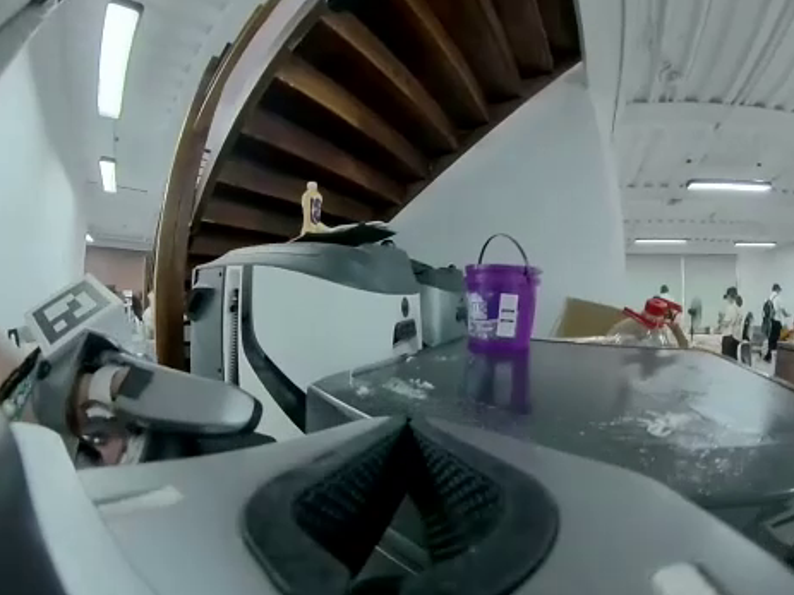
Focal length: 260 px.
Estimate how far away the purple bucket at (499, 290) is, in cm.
52.8
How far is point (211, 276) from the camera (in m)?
0.59
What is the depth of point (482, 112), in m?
1.37
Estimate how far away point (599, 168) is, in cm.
126.3
